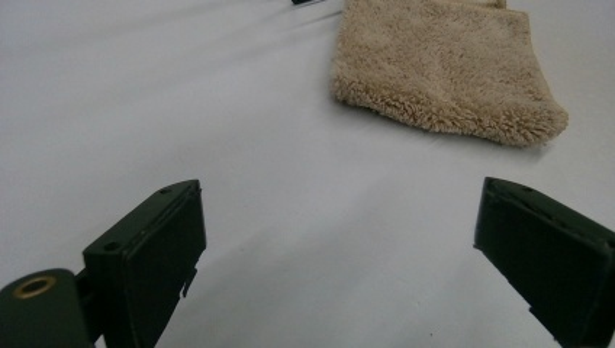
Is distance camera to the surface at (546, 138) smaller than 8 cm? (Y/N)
N

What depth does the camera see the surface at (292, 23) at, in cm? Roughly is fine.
22 cm

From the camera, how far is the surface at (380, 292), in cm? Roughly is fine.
12 cm

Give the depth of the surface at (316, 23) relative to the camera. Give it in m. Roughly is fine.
0.23 m

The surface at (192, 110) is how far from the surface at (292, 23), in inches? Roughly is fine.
4 in

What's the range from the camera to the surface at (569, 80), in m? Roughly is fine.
0.22 m

